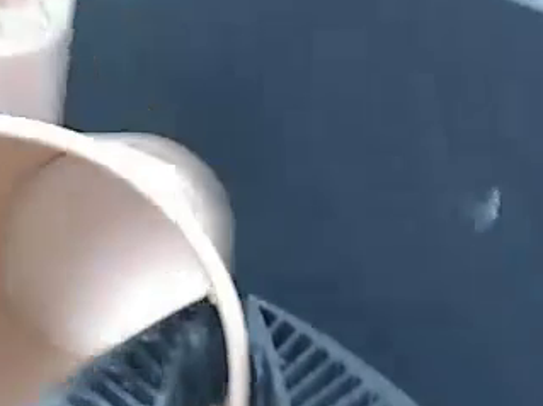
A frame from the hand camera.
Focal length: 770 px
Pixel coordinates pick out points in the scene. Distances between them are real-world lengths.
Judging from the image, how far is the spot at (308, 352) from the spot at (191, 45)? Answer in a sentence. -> The direct distance between the spot at (308, 352) and the spot at (191, 45) works out to 27.3 cm.
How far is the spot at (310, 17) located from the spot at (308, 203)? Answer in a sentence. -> The distance of the spot at (310, 17) from the spot at (308, 203) is about 9.9 cm.
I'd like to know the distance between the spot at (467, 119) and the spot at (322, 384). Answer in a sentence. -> Taking depth into account, the spot at (467, 119) and the spot at (322, 384) are 30.2 cm apart.
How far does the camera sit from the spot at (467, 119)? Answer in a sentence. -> The range from the camera to the spot at (467, 119) is 38.5 cm.
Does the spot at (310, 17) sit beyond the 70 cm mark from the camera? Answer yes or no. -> no
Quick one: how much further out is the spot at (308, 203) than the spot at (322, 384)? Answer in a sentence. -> The spot at (308, 203) is farther from the camera than the spot at (322, 384) by 24.3 cm.
